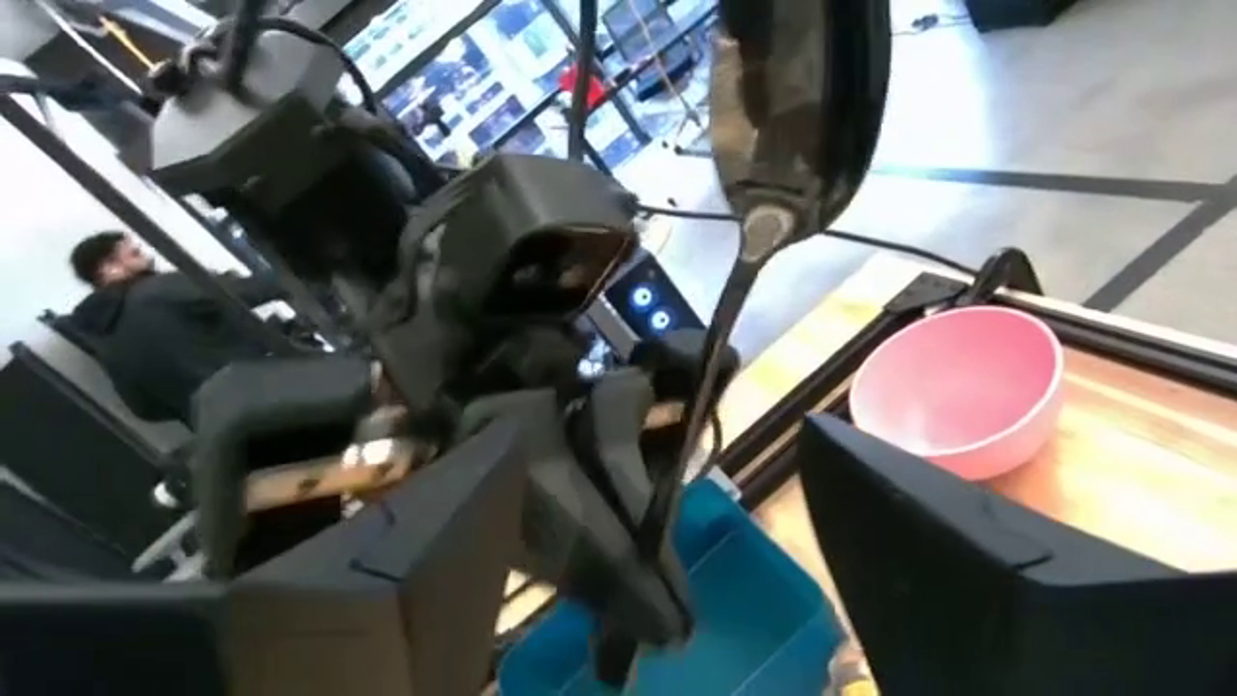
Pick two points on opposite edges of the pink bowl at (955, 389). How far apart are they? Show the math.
Actual size ≈ 14.2 cm
Edge pixels: (886, 343), (1055, 424)
Apparent size = sqrt((1055 - 886)^2 + (424 - 343)^2) = 187 px
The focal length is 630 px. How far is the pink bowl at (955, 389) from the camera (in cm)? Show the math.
Distance from the camera = focal length * actual size / apparent size = 630 * 14.2 / 187 = 47.8 cm
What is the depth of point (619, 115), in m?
4.279
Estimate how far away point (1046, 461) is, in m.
0.450
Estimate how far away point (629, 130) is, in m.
4.307
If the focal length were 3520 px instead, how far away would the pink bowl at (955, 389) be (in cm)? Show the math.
Distance from the camera = focal length * actual size / apparent size = 3520 * 14.2 / 187 = 267.3 cm
